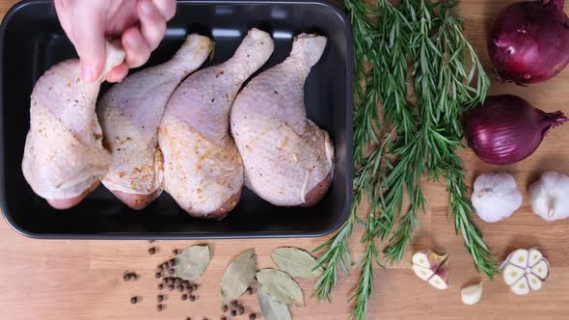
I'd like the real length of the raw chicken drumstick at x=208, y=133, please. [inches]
6 inches
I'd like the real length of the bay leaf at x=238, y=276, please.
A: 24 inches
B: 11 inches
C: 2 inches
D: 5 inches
C
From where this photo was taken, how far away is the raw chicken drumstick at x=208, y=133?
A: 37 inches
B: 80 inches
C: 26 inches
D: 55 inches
C
